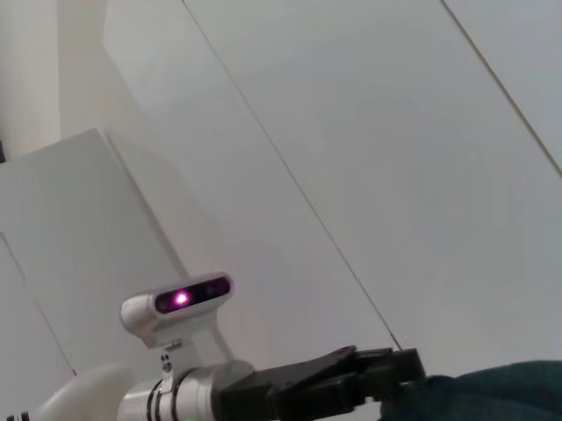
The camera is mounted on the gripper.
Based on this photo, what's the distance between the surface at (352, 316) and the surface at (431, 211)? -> 27.9 centimeters
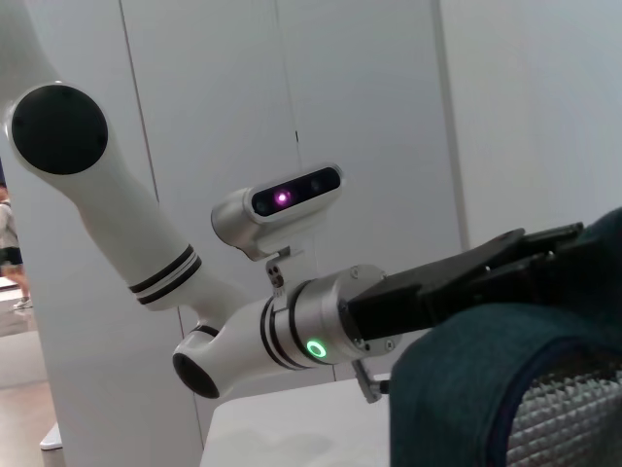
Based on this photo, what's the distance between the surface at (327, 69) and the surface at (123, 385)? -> 90.1 centimeters
